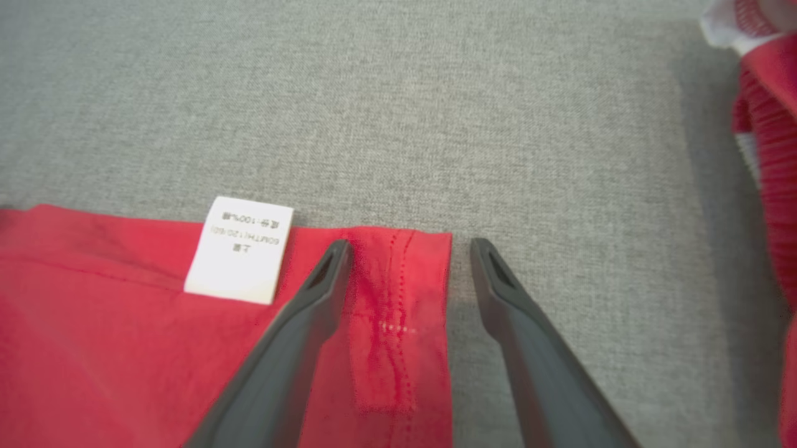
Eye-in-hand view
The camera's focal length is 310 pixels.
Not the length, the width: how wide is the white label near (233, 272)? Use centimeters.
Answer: Close to 2.6 centimeters.
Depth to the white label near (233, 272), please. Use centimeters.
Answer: It's about 9.6 centimeters away.
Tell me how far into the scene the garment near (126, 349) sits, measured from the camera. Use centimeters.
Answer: It's about 9.7 centimeters away.
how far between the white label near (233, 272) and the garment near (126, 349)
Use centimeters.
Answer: ~4.5 centimeters
